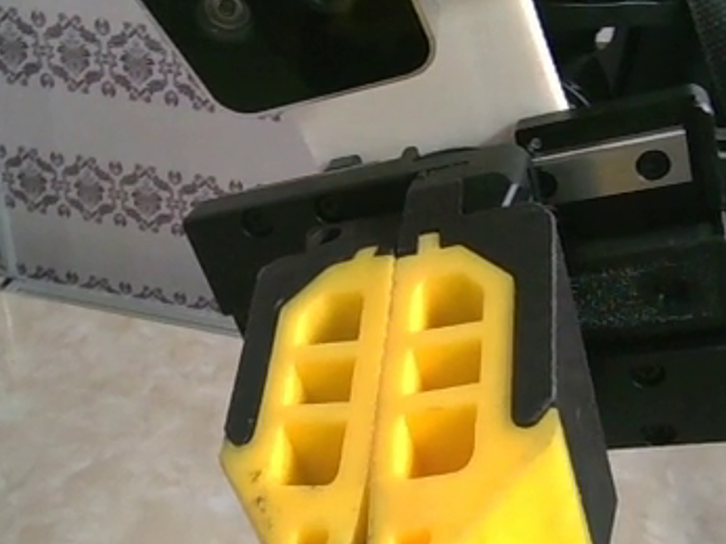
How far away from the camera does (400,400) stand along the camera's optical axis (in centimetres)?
11.5

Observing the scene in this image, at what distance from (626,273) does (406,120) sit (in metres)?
0.051

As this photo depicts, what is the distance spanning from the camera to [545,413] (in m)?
0.105

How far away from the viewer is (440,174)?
0.475ft

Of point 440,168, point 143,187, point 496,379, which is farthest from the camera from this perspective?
point 143,187

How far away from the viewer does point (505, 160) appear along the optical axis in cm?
14.2

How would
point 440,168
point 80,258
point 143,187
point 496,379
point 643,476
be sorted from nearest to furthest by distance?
point 496,379 → point 440,168 → point 643,476 → point 143,187 → point 80,258

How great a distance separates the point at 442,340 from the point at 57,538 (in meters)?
0.492

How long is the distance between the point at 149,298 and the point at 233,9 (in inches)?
29.38

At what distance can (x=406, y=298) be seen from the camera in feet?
0.417

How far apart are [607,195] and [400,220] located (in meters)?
0.039

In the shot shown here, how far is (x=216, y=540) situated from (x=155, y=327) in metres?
0.250

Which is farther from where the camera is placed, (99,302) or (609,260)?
(99,302)

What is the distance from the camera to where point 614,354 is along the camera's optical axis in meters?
0.159

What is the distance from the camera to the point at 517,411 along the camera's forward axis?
106 millimetres

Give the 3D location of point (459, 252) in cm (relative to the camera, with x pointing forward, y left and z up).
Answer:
(12.9, -1.5, 0.3)

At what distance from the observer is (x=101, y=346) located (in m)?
0.710

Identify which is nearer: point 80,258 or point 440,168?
point 440,168

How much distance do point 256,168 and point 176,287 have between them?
16.9 cm

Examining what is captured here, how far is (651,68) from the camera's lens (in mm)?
222

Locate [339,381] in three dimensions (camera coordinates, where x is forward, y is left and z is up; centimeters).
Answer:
(12.6, 0.4, -1.7)

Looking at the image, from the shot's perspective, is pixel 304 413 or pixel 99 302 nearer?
pixel 304 413

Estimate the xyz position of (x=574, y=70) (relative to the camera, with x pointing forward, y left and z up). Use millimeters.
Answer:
(222, -56, 54)
